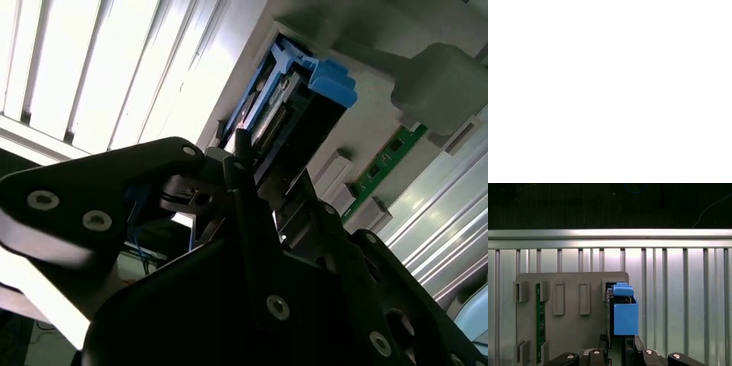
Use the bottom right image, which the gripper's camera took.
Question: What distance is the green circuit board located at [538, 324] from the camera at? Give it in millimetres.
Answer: 252 millimetres, roughly.

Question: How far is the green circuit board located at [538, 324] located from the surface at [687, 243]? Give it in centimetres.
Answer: The distance is about 30.7 centimetres.

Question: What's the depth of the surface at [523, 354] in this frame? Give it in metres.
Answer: Close to 0.255 metres.

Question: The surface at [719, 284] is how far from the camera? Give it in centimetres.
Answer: Somewhere near 28.7 centimetres.

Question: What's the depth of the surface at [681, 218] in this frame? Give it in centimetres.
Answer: 110.1 centimetres, roughly.

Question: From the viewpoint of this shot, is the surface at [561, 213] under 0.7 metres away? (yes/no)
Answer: no

